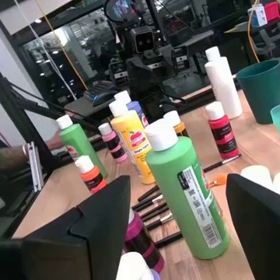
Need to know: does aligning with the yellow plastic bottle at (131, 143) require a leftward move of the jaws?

Yep

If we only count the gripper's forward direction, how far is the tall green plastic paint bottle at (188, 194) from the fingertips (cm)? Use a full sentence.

Along where the gripper points, the separation between its tips and the tall green plastic paint bottle at (188, 194) is 11.3 cm.

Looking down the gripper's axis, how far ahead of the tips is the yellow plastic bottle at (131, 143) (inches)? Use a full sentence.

Looking down the gripper's axis, the fingertips are behind the yellow plastic bottle at (131, 143) by 12.4 in.

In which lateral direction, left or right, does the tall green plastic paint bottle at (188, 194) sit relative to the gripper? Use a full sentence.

The tall green plastic paint bottle at (188, 194) is positioned to the gripper's right.

